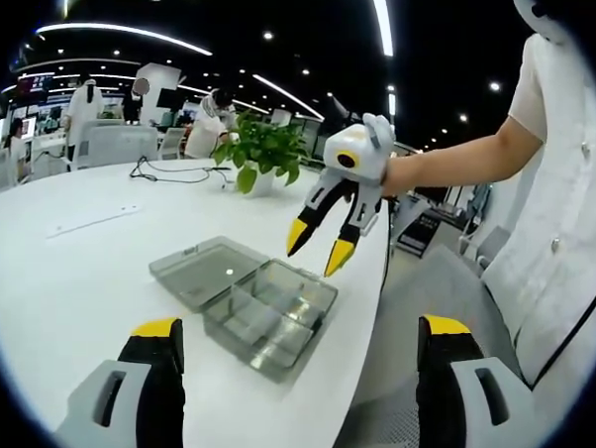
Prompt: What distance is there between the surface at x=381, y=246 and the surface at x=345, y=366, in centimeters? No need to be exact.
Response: About 49 centimeters.

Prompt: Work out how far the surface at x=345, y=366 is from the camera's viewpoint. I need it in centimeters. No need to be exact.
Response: About 22 centimeters.

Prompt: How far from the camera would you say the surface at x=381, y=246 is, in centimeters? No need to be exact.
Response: Estimated at 65 centimeters.

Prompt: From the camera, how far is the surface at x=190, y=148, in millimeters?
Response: 1614 millimeters.

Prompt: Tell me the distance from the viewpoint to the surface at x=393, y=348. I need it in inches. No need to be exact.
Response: It's about 10 inches away.

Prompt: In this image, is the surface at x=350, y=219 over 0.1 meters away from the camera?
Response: Yep

